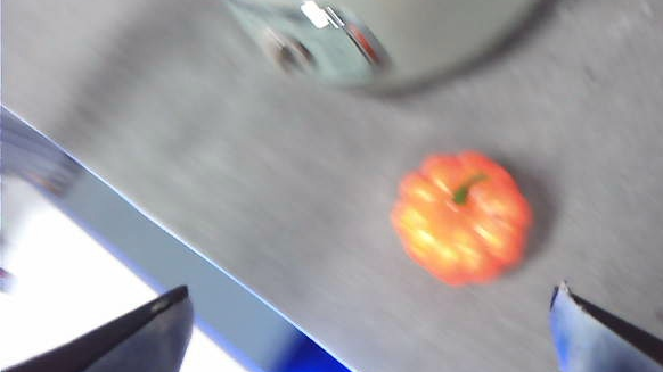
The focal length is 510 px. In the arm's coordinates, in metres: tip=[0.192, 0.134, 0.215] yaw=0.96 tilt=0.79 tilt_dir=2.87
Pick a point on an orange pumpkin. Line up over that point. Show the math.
Orange pumpkin: at (461, 214)
Spot straight below the gripper: (476, 357)
Offset right in the image ≈ 0.003 m
Offset up in the image ≈ 0.076 m
Image right, in the arm's axes = (cos(yaw), sin(yaw)) = (cos(0.96), sin(0.96)) = (0.574, 0.819)
Image up, in the arm's axes = (-sin(yaw), cos(yaw)) = (-0.819, 0.574)
Move = offset right × image right + offset up × image up = 0.003 × (0.574, 0.819) + 0.076 × (-0.819, 0.574) = (-0.061, 0.046) m
New position = tip + move = (0.192, 0.134) + (-0.061, 0.046) = (0.131, 0.180) m
Distance to move = √((-0.061)² + 0.046²) = 0.076 m
Lined up before the move (within 0.02 m)? 0.076 ≥ 0.02, so no
